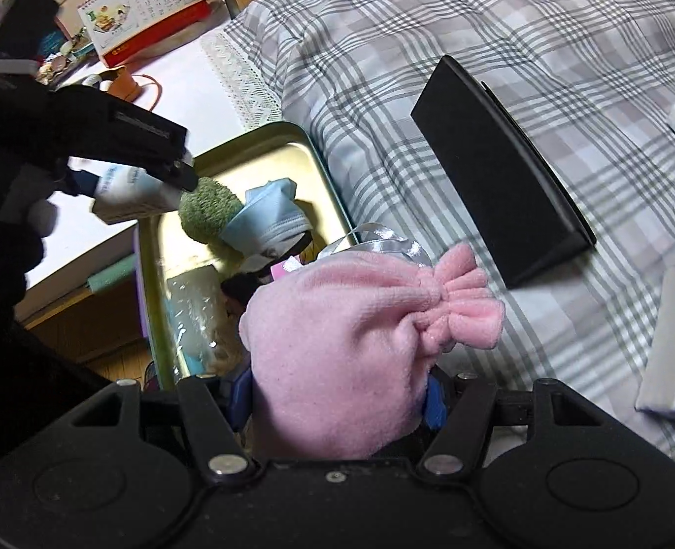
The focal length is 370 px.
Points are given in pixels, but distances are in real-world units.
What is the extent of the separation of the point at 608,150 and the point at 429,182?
16.0 cm

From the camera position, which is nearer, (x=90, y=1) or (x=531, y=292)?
(x=531, y=292)

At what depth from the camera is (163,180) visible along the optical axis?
0.199 metres

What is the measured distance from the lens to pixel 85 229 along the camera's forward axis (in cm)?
42.8

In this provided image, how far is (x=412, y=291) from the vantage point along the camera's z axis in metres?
0.115

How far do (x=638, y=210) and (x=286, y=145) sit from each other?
0.334 meters

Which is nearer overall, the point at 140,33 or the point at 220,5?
the point at 140,33

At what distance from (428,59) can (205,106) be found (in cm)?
33.2

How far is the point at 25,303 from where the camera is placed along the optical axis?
0.435 m

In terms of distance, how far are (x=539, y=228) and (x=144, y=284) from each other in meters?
0.322

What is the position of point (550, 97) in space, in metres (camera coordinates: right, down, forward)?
(0.190, -0.157, 0.261)

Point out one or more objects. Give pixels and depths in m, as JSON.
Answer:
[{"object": "plaid bedcover", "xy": [500, 23], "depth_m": 0.307}]

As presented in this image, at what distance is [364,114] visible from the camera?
294 mm

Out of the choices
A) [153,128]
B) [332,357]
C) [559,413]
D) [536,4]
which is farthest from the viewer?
[536,4]

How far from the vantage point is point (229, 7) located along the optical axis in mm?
695

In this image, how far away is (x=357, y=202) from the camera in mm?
298

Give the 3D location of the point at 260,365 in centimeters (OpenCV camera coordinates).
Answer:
(-2.4, 2.9, 11.2)

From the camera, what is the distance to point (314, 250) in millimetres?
311
